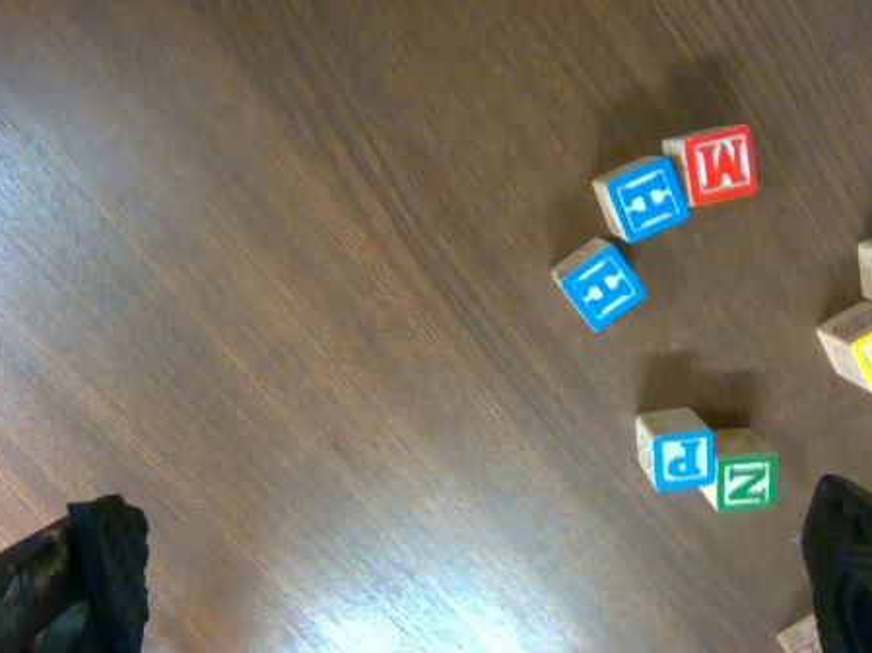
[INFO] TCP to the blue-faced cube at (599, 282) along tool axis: 7.6 inches
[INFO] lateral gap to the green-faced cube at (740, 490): right: 5.6 inches
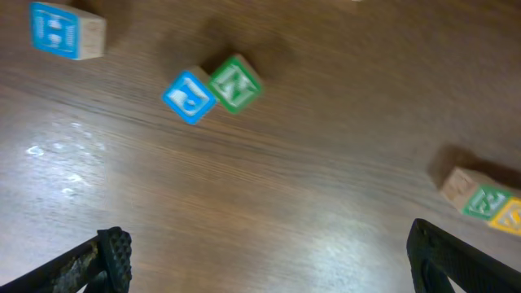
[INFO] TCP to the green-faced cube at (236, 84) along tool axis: 4.6 inches
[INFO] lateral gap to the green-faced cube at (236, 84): left: 0.7 inches
